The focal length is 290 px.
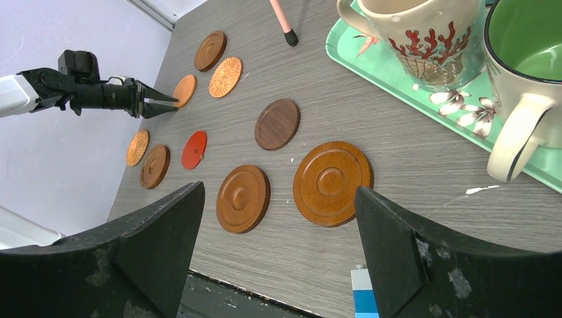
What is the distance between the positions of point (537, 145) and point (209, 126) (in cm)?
51.5

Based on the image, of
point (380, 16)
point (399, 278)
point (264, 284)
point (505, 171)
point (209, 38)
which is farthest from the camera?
point (209, 38)

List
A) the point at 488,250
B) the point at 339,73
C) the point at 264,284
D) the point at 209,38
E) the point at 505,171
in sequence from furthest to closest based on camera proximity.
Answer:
the point at 209,38
the point at 339,73
the point at 264,284
the point at 505,171
the point at 488,250

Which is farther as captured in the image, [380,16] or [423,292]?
[380,16]

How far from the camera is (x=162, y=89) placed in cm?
81.4

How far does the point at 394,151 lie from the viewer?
33.1cm

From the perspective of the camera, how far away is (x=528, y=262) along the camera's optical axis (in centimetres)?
4.5

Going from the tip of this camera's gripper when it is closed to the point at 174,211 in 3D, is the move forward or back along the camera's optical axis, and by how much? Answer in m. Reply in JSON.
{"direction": "back", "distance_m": 0.038}

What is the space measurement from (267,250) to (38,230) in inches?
15.25

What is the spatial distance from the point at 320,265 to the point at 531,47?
0.986 ft

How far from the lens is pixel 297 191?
0.386m

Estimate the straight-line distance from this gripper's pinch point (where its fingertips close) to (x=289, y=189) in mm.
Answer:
261

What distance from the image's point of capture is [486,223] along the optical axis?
0.256m

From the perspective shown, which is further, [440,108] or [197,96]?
[197,96]

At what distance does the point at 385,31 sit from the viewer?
0.804 ft

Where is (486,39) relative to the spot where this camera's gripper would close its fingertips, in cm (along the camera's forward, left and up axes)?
(4.9, -14.6, 10.1)

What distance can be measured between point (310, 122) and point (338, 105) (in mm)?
48

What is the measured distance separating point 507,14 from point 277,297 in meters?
0.366

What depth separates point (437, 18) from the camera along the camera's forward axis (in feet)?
0.710

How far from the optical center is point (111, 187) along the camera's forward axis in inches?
32.96

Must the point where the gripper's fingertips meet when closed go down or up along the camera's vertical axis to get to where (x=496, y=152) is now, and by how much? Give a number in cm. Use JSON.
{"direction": "up", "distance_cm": 2.2}

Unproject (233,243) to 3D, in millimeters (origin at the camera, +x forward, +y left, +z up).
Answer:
(442, 76, -129)

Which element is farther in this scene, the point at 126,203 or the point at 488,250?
the point at 126,203

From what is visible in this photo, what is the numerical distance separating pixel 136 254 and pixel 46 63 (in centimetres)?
89.6

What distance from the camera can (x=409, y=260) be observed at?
0.086 metres

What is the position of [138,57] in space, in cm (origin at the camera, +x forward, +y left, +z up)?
(90.2, 45.8, 32.6)

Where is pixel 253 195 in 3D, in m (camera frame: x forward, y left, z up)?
(0.436, 0.044, -0.053)
